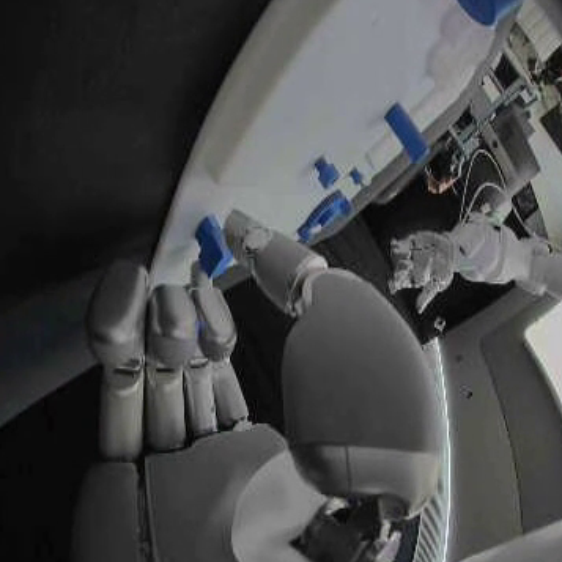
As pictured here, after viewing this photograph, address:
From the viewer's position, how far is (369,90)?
95mm

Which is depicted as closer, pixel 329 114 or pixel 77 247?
pixel 77 247

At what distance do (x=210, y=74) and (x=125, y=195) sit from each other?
5.0 cm

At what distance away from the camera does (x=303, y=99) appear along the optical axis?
0.244ft

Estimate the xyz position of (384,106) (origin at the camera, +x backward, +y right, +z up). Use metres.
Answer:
(-0.124, 0.075, 0.098)

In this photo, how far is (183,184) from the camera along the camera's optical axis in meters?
0.085

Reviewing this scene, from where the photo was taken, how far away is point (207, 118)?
0.071 meters

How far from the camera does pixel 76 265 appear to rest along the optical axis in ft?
0.232

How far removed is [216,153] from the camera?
0.078 m

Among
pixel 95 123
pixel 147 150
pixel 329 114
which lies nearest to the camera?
pixel 95 123

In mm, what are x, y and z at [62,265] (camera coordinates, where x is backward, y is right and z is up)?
(-63, -96, 8)

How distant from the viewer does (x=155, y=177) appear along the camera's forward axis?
0.246 ft

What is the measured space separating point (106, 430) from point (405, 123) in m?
0.225

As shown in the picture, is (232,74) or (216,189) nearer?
(232,74)

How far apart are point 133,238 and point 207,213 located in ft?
0.140

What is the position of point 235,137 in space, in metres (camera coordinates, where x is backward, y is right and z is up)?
(-0.072, -0.016, 0.043)

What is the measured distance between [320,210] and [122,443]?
0.898 ft

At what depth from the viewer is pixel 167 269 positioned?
0.134m

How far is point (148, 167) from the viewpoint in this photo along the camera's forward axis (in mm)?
69

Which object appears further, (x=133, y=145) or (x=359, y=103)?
(x=359, y=103)

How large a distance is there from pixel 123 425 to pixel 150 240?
79 mm

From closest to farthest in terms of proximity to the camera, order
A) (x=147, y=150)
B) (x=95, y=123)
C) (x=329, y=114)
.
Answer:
(x=95, y=123), (x=147, y=150), (x=329, y=114)

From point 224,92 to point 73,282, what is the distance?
10.2 cm
